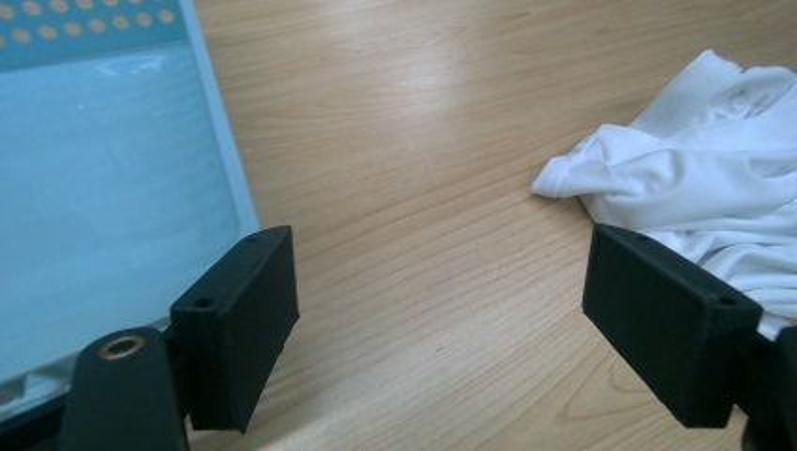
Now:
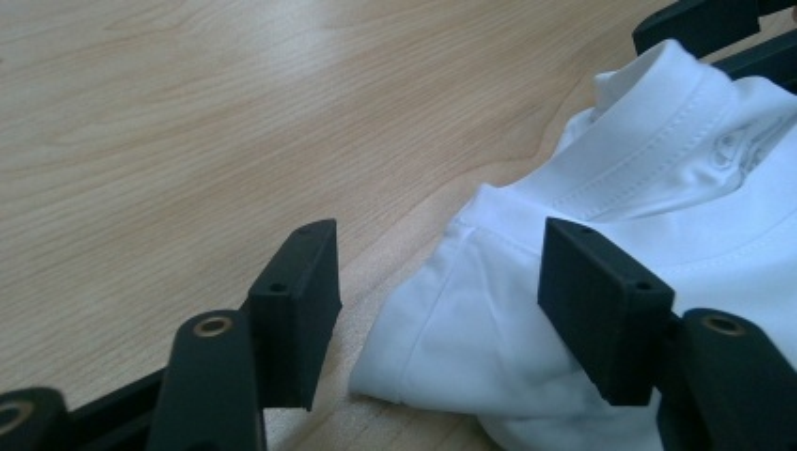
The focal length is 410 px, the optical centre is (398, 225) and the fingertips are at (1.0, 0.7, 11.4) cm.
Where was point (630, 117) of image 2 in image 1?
[680, 84]
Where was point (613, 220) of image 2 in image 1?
[670, 134]
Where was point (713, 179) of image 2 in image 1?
[726, 117]
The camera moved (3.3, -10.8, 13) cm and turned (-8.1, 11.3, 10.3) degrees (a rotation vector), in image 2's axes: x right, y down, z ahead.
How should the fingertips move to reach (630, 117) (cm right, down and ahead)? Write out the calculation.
Same point in image 1: (680, 84)
Lens distortion: small
Corrected for the turn = (680, 84) rotated by (8.1, -11.3, -10.3) degrees = (556, -6)
Disparity in y = -6 - 117 = -123 px
Pixels from centre = -6 - 225 = -231 px
Depth = (focal length × move down - pixels from centre × move ahead) / disparity = (410 × (-10.8) - (-231) × 13) / (-123) = (-4428 - (-3003)) / (-123) = -1425 / (-123) = 11.6 cm
Right of the camera = (x - centre x) × depth / focal length = (630 - 398) × 11.6 / 410 = 6.6 cm
Down from the camera = (y - centre y) × depth / focal length = (117 - 225) × 11.6 / 410 = -3.1 cm
Offset = (right, down, depth) - fingertips = (6.6, -3.1, 11.6) - (1.0, 0.7, 11.4) = (5.6, -3.8, 0.2) cm
Would the fingertips close on that exact spot? no
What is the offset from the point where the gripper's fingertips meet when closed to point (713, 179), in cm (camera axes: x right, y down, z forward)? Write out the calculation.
Same point in image 1: (726, 117)
Lens distortion: small
Corrected for the turn = (726, 117) rotated by (8.1, -11.3, -10.3) degrees = (597, 22)
Disparity in y = 22 - 179 = -157 px
Pixels from centre = 22 - 225 = -203 px
Depth = (focal length × move down - pixels from centre × move ahead) / disparity = (410 × (-10.8) - (-203) × 13) / (-157) = (-4428 - (-2639)) / (-157) = -1789 / (-157) = 11.4 cm
Right of the camera = (x - centre x) × depth / focal length = (713 - 398) × 11.4 / 410 = 8.8 cm
Down from the camera = (y - centre y) × depth / focal length = (179 - 225) × 11.4 / 410 = -1.3 cm
Offset = (right, down, depth) - fingertips = (8.8, -1.3, 11.4) - (1.0, 0.7, 11.4) = (7.8, -2.0, 0.0) cm
Would the fingertips close on that exact spot? no
